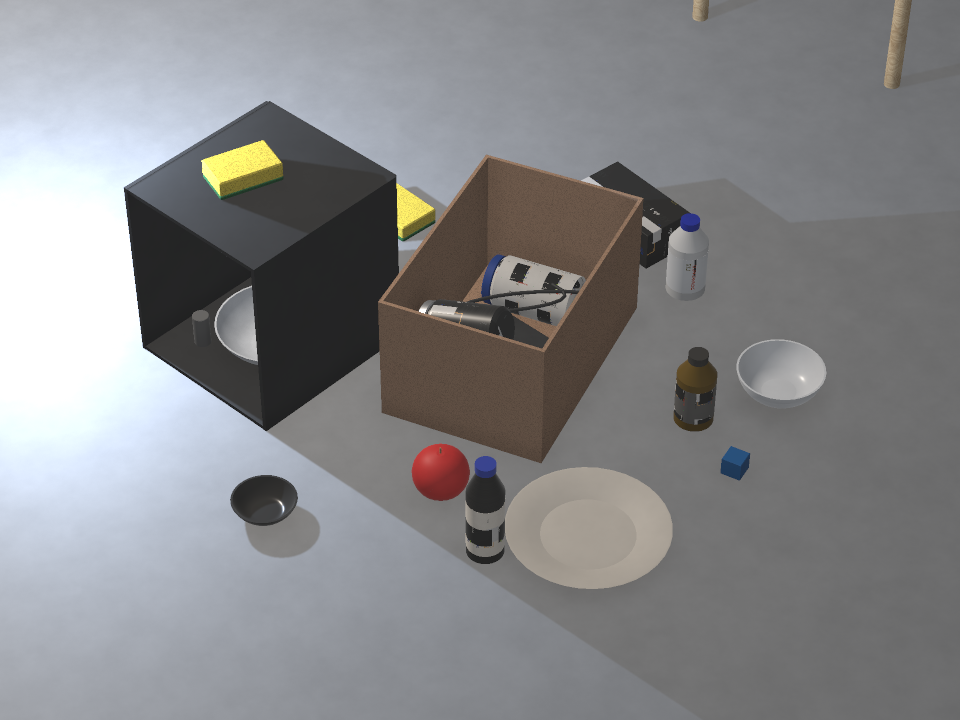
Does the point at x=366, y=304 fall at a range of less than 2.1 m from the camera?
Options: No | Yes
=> No
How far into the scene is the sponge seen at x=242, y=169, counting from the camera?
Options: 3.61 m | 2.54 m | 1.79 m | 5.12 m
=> 3.61 m
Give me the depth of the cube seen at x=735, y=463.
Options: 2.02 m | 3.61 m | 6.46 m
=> 3.61 m
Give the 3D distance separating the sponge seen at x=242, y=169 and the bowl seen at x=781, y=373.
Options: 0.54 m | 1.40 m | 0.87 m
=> 0.87 m
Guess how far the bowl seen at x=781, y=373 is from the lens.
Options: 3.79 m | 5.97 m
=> 3.79 m
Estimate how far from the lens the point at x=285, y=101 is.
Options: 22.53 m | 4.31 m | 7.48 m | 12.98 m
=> 4.31 m
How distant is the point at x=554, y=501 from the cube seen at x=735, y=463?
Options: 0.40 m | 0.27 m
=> 0.27 m
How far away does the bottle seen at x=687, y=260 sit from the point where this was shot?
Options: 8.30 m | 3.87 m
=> 3.87 m
